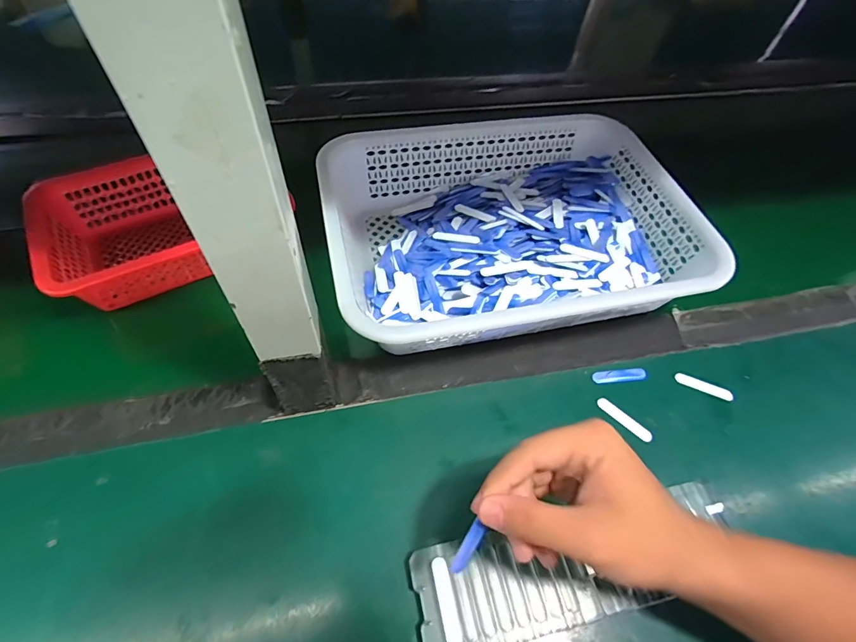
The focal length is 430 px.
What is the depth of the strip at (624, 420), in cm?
37.7
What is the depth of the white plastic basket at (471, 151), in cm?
45.1
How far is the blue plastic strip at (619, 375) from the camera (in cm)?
40.5
